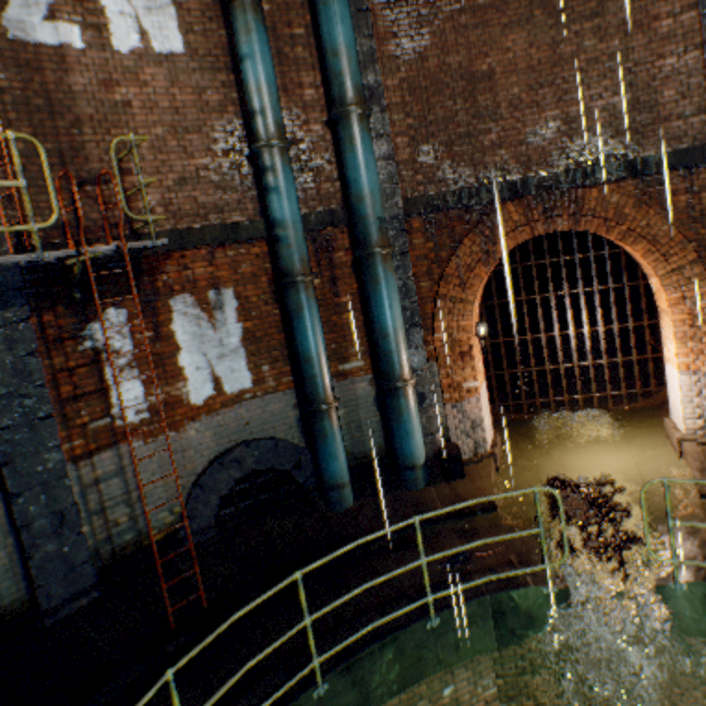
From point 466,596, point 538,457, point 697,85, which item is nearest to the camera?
point 466,596

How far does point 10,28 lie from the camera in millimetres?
7468

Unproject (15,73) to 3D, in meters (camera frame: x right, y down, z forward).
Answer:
(-4.08, -3.45, 7.52)

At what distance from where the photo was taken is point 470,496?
936 cm

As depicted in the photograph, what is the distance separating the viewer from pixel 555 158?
912 centimetres

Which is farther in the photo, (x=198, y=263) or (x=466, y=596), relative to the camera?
(x=198, y=263)

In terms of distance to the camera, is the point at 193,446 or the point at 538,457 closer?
the point at 193,446

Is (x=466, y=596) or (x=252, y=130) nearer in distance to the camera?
(x=466, y=596)

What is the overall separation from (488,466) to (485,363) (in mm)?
7048

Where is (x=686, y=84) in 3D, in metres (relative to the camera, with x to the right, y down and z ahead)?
(4.95, -3.99, 8.04)

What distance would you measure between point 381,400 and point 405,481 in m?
1.39

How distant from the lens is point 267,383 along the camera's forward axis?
9.53 metres

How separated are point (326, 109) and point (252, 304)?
3.29 meters

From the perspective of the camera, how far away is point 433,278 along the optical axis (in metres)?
9.84

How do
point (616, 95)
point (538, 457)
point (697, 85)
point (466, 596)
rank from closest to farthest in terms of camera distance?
1. point (466, 596)
2. point (697, 85)
3. point (616, 95)
4. point (538, 457)

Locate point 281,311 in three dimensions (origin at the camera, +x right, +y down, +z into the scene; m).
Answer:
(-1.07, -0.68, 9.50)

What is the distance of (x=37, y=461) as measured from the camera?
759 centimetres

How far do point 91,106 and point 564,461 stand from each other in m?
9.44

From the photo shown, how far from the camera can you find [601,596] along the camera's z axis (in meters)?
7.27

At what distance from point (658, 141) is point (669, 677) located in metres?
7.37

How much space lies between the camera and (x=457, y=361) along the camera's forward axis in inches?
392

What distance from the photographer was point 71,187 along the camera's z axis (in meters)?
7.97

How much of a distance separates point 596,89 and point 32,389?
8901 millimetres
